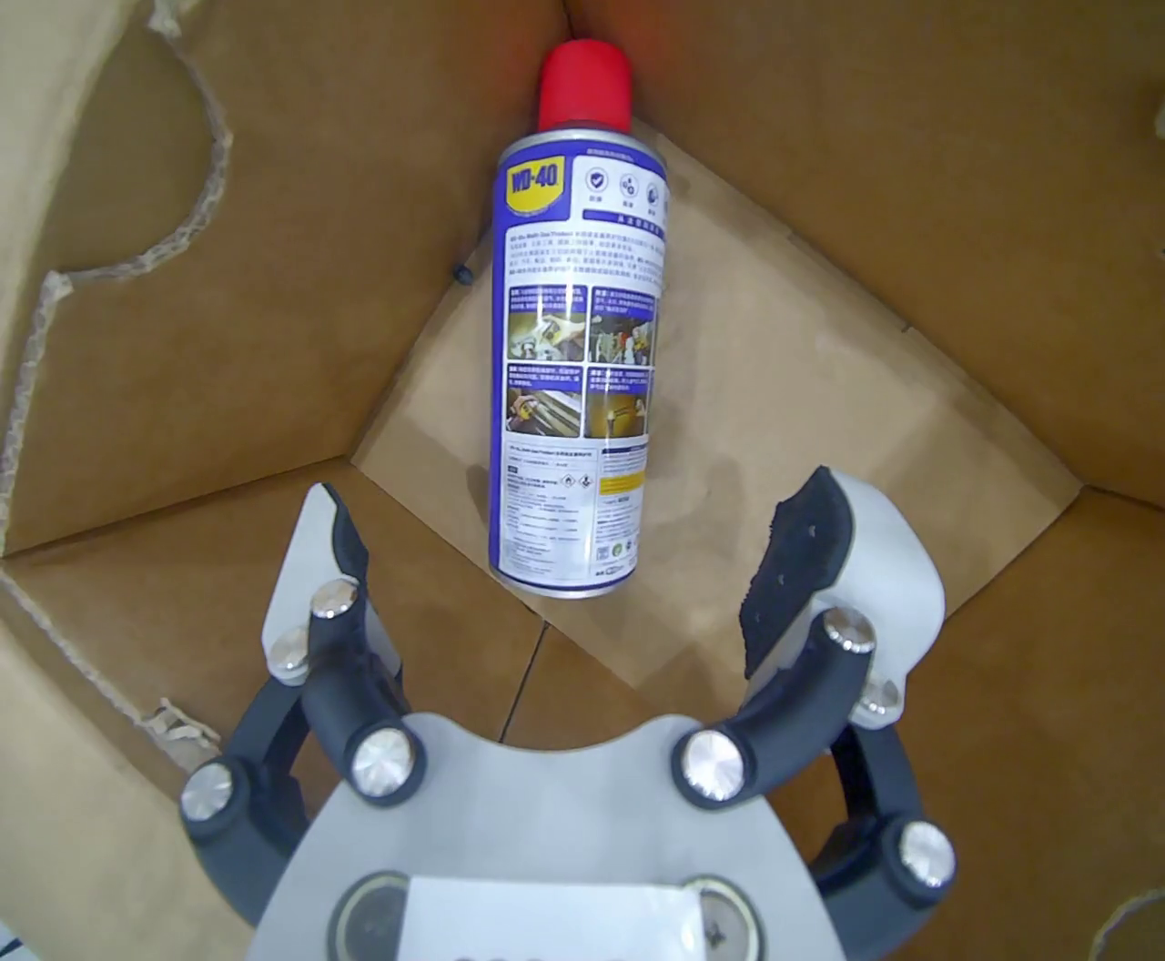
depth from camera for the spray can
A. 22.4 inches B. 5.1 inches C. 46.8 inches D. 10.7 inches
B
depth from camera for the box
A. 21.5 inches B. 42.3 inches C. 5.6 inches D. 10.9 inches
C
What's the grasp width for the spray can?
A. 2.2 inches B. 4.3 inches
A
